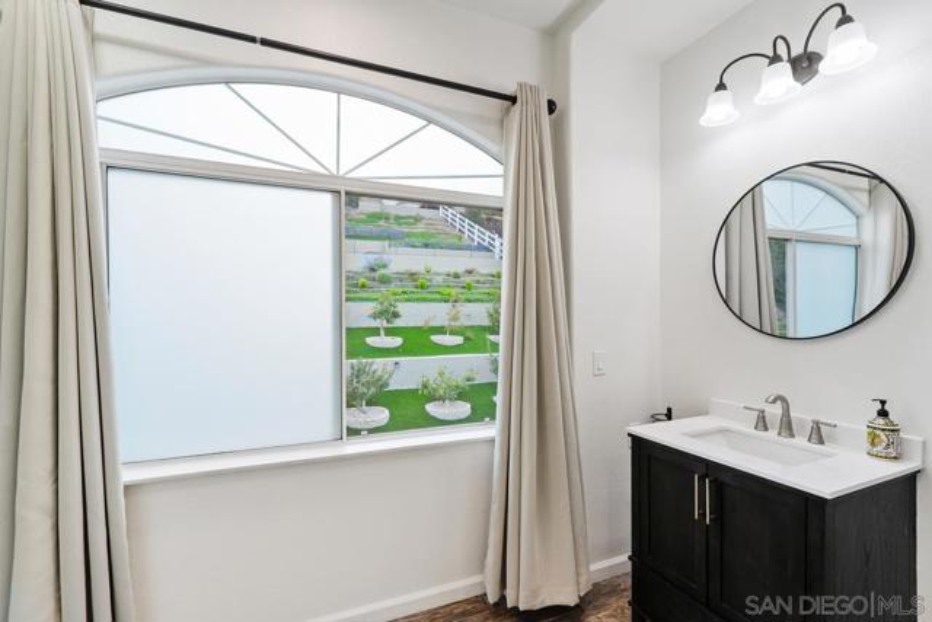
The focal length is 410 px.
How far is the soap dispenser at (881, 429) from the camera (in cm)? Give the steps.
Edge pixels: (883, 398), (883, 458)
Physical span ≈ 20.4 cm
Span in pixels = 458 − 398 = 60 px
Distance from the camera = focal length × physical span / span in pixels = 410 × 20.4 / 60 = 139.4 cm
